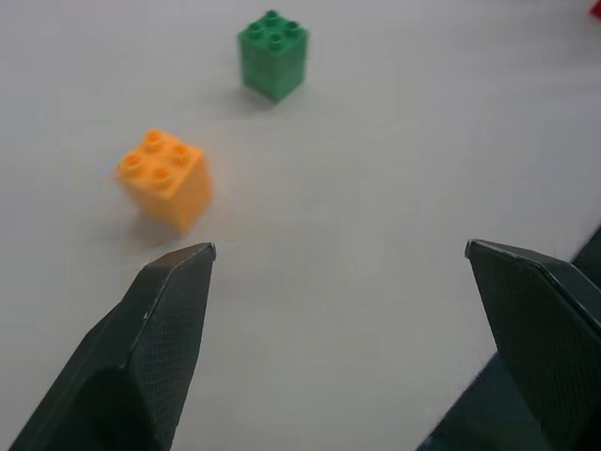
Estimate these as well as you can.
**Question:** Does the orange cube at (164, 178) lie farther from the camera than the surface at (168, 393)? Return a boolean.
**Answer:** true

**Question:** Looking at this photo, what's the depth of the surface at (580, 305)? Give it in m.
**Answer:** Around 0.062 metres.

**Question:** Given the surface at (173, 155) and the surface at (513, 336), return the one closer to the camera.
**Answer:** That's the surface at (513, 336).

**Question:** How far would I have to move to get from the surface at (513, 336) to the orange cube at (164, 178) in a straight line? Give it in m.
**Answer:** Roughly 0.144 metres in a straight line.

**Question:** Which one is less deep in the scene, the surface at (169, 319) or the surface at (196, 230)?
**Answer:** The surface at (169, 319) is closest.

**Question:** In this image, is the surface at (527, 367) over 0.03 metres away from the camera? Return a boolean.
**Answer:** true

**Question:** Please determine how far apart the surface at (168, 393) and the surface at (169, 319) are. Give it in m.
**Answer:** About 0.013 metres.

